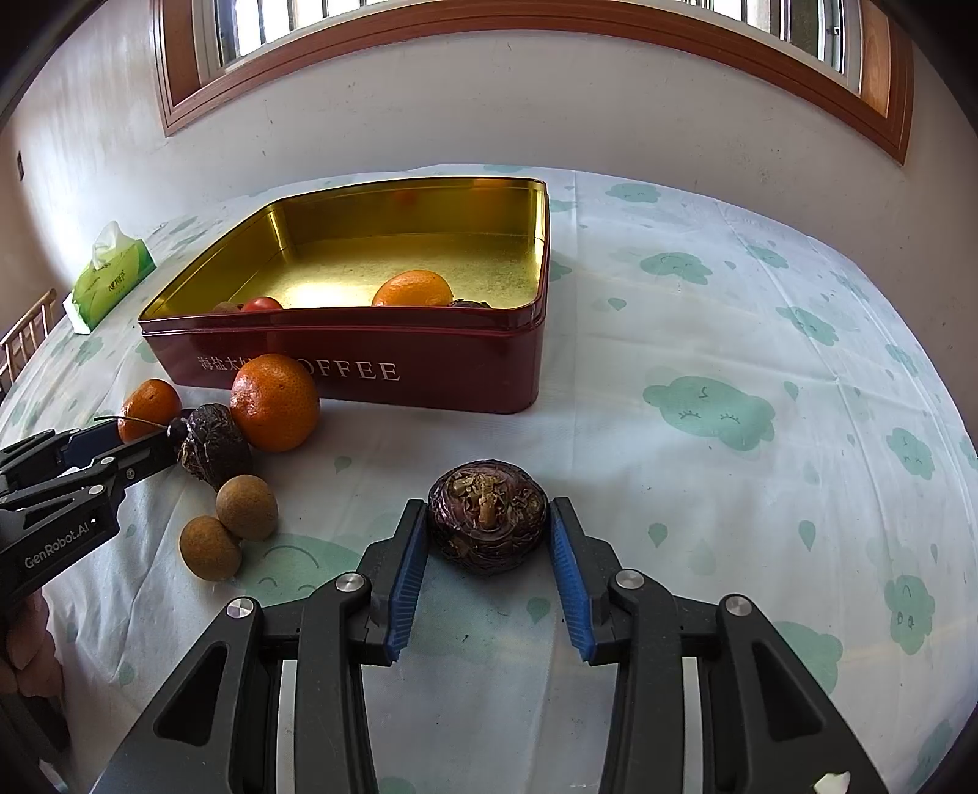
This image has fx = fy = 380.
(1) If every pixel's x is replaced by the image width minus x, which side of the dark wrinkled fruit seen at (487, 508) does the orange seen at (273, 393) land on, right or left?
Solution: right
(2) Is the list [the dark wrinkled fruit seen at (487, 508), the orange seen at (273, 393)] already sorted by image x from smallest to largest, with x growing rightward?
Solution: no
